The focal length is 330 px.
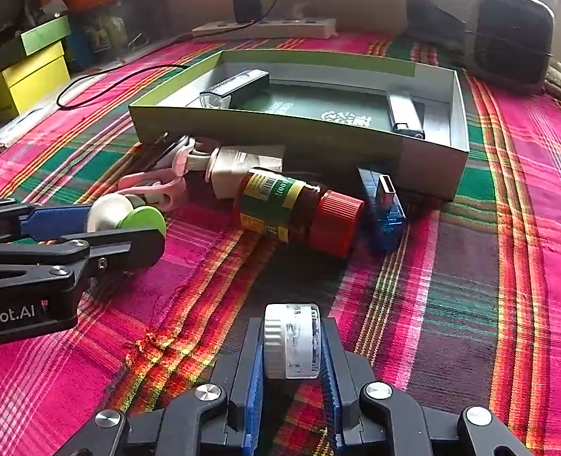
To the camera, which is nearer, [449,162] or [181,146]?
[449,162]

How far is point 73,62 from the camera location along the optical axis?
53.9 cm

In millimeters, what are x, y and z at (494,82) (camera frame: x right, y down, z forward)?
(271, -191, 325)

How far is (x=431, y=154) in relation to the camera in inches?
6.37

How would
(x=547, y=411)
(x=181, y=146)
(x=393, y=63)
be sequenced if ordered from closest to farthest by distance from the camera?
1. (x=547, y=411)
2. (x=181, y=146)
3. (x=393, y=63)

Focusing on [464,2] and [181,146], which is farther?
[464,2]

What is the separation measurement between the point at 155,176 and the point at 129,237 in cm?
6.6

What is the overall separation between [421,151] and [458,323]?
0.302ft

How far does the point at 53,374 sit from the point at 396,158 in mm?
210

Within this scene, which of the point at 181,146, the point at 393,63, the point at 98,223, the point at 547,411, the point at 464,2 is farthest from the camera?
the point at 464,2

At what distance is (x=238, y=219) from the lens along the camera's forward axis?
155mm

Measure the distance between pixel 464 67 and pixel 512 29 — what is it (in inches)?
4.08

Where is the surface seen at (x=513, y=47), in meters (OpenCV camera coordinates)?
(0.279, -0.225, 0.280)

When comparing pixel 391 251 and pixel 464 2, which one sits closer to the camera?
pixel 391 251

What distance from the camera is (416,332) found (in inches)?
4.83

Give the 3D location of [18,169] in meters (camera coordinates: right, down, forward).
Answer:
(-0.283, -0.067, 0.269)

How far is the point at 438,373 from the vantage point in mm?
108

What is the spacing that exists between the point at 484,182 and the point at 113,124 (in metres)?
0.33

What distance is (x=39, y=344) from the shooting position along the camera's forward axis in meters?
0.13

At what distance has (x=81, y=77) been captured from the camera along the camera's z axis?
502 mm

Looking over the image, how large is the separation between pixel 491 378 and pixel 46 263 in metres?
0.17

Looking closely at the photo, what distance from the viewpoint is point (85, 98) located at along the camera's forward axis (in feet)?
1.27

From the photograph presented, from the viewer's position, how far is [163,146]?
20.2 cm
